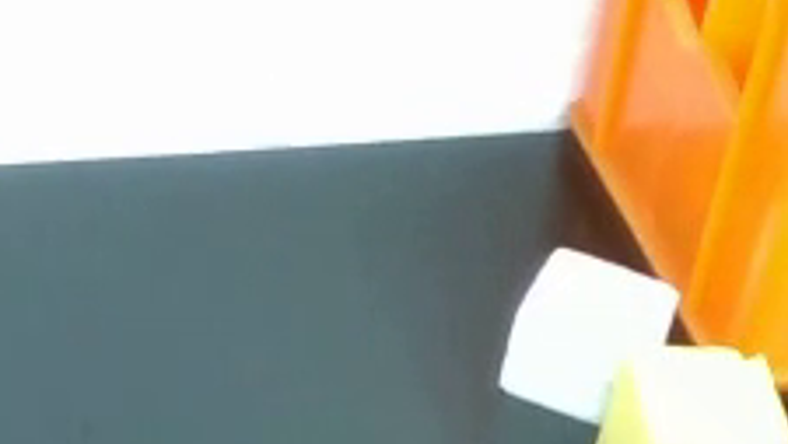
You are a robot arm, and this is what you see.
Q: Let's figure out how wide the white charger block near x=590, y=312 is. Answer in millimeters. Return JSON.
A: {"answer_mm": 32}
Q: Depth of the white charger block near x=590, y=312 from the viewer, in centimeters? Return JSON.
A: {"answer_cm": 56}
